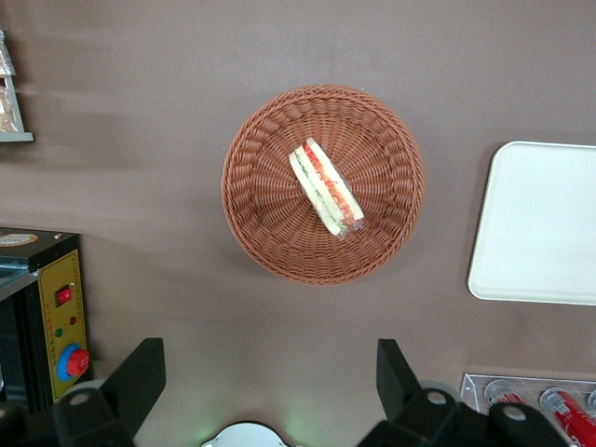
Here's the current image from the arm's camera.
Which direction, left or right, do you sweep the sandwich to get it farther from the gripper, as the camera sees it?
right

If the sandwich switched sides relative to the gripper, would it end up on the camera's right?
no

